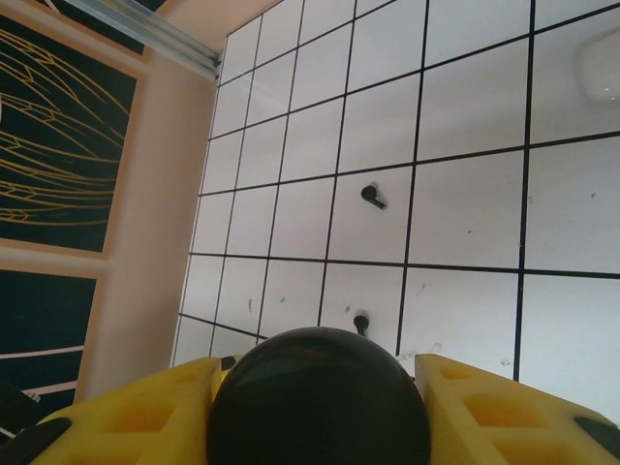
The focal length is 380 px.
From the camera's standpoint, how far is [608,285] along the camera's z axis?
0.253 meters

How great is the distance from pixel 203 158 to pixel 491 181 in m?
0.495

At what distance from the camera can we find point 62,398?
57.1 centimetres

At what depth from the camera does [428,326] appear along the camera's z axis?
0.334 m

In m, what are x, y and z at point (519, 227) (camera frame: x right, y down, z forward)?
(0.164, -0.007, 0.298)

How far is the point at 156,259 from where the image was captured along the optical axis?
67.6 cm

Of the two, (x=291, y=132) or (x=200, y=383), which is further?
(x=291, y=132)

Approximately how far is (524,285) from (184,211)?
588mm

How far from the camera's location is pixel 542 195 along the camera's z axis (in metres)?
0.291

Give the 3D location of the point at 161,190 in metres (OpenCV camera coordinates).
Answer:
(-0.267, -0.083, 0.686)

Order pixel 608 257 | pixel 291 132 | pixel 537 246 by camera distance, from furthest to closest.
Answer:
1. pixel 291 132
2. pixel 537 246
3. pixel 608 257

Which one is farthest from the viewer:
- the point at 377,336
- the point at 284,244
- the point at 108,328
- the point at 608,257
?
the point at 108,328

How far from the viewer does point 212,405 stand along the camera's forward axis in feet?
0.263

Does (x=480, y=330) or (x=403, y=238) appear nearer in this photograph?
(x=480, y=330)

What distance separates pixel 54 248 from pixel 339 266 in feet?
1.458

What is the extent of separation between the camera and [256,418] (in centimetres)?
7.2

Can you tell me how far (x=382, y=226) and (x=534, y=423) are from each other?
1.074 ft

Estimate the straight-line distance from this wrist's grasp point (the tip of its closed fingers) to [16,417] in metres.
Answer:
0.112

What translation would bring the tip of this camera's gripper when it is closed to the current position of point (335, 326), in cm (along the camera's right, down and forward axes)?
(2.5, 6.1, 31.1)

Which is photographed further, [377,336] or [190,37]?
[190,37]

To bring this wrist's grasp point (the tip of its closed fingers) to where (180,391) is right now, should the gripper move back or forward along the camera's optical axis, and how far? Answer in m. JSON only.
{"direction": "back", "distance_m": 0.020}

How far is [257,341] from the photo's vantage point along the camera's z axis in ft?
1.589

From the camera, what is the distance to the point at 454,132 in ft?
1.150

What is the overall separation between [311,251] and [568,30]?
1.013 ft

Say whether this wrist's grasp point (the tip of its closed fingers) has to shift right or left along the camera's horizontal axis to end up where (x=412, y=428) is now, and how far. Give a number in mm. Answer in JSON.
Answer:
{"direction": "right", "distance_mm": 17}

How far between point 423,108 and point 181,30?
20.86 inches

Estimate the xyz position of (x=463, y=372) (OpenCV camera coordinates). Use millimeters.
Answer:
(32, 28, 80)
